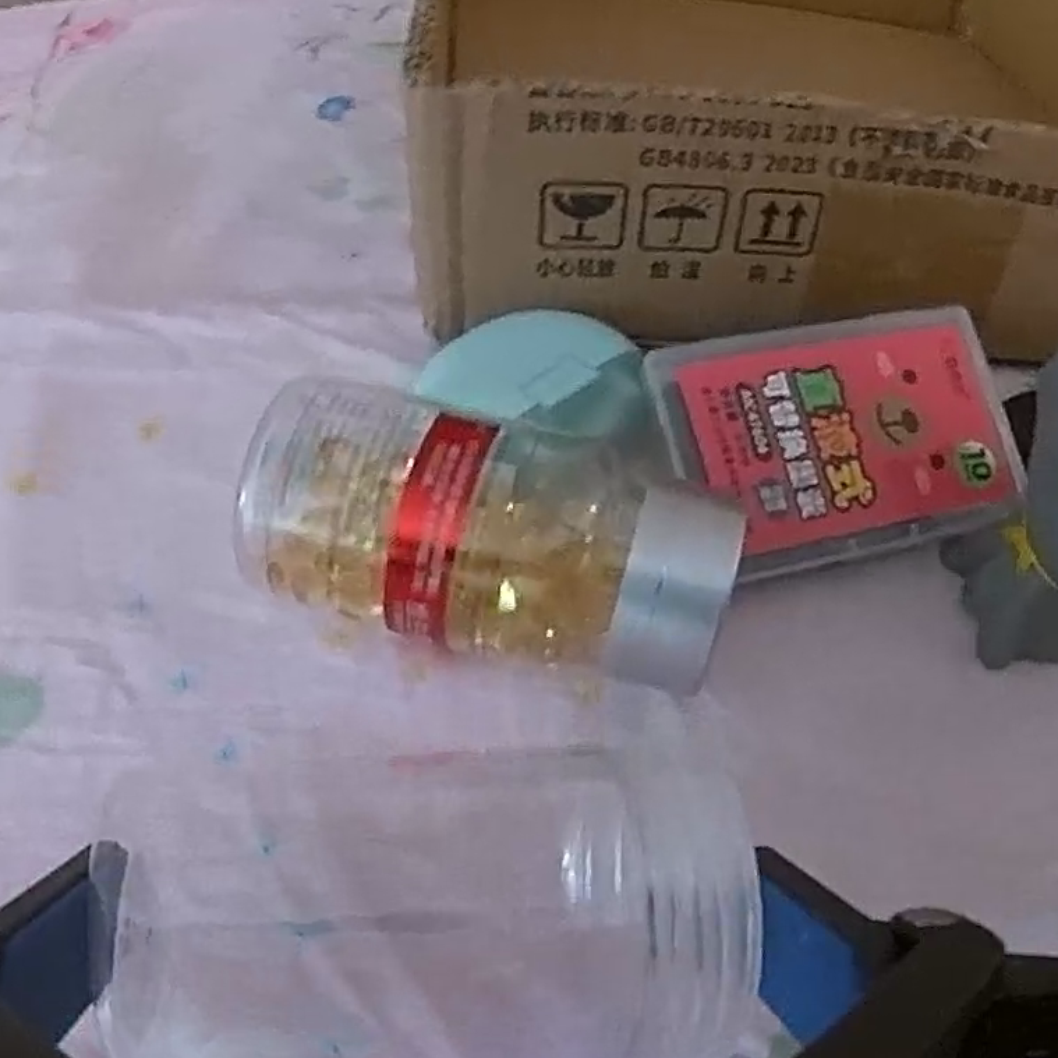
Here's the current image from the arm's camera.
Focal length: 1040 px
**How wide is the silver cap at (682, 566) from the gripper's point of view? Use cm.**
The width across the silver cap at (682, 566) works out to 1.9 cm.

